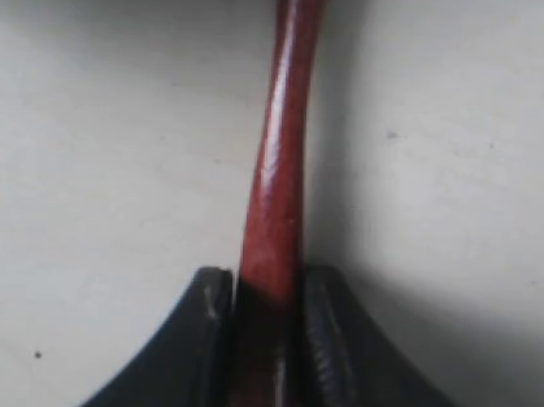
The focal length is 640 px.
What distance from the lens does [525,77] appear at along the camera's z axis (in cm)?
12.3

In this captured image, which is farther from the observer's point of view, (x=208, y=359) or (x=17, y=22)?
(x=17, y=22)

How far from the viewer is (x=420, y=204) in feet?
0.420

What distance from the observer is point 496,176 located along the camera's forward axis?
126 mm

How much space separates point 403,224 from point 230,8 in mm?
55

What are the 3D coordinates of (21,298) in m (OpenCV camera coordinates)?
(-0.052, 0.019, 0.135)

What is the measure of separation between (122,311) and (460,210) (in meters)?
0.072

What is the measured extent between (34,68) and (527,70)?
0.319 feet

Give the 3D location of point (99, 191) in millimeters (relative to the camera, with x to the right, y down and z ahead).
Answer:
(-35, -3, 131)

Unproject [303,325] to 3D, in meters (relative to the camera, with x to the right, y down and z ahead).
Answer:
(0.005, 0.020, 0.110)

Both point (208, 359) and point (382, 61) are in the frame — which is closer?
point (208, 359)

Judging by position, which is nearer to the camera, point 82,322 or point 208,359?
point 208,359

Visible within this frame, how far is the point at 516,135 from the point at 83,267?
91 mm

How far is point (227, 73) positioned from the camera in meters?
0.126

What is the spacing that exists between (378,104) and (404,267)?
0.109 feet

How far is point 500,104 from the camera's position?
12.4 cm

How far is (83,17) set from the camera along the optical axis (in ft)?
0.410

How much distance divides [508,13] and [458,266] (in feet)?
0.166

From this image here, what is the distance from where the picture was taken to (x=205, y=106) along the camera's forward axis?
127 mm

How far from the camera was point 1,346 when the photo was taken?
13.7 cm

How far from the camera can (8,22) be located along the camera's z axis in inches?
4.96
